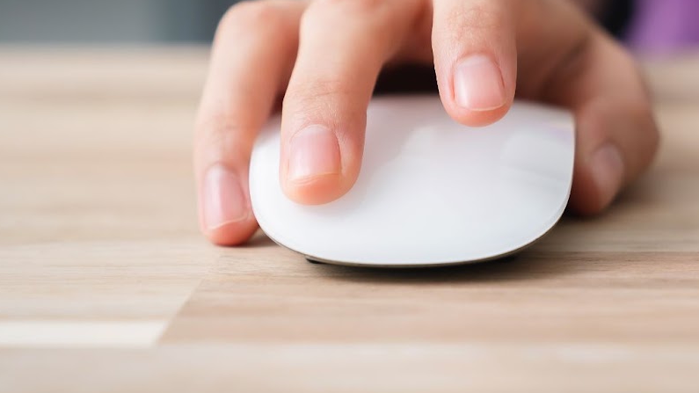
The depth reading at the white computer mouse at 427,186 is 31 cm.
